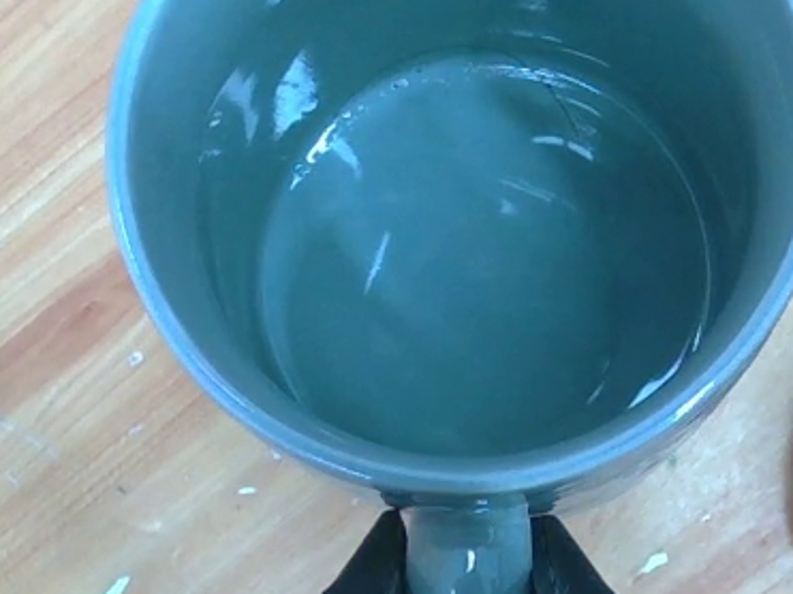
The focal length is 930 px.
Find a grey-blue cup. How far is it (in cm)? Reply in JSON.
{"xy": [473, 131], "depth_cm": 15.8}
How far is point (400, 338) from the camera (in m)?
0.157
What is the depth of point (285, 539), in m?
0.214
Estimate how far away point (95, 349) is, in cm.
21.4
